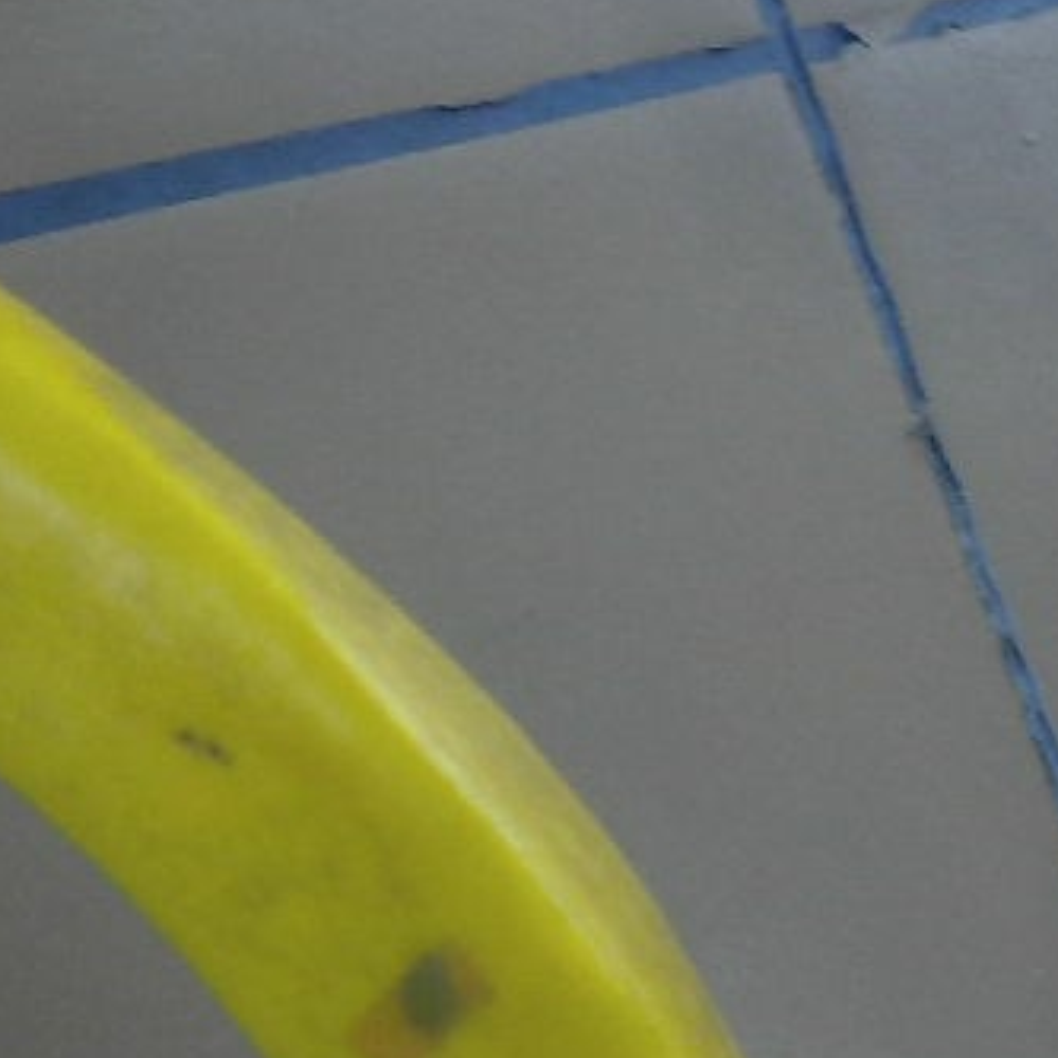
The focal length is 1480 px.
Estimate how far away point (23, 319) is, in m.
0.12
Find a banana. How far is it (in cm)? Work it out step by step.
Position in the image: (455, 973)
Edges: (97, 863), (386, 600)
Size in pixels = √((386 - 97)² + (863 - 600)²) = 391 px
Physical size ≈ 3.0 cm
Distance = focal length · physical size / size in pixels = 1480 · 3.0 / 391 = 11.4 cm
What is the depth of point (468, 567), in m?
0.34
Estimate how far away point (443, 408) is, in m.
0.34
